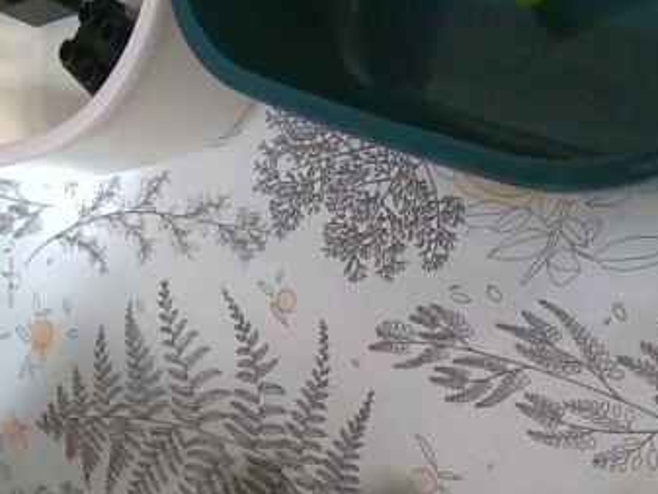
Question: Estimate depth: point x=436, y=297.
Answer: 22.0 cm

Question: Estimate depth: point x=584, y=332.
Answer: 19.5 cm

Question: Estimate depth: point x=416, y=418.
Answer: 21.9 cm

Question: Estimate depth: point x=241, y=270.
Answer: 26.3 cm

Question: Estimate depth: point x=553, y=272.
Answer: 20.2 cm

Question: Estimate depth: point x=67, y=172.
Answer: 30.0 cm

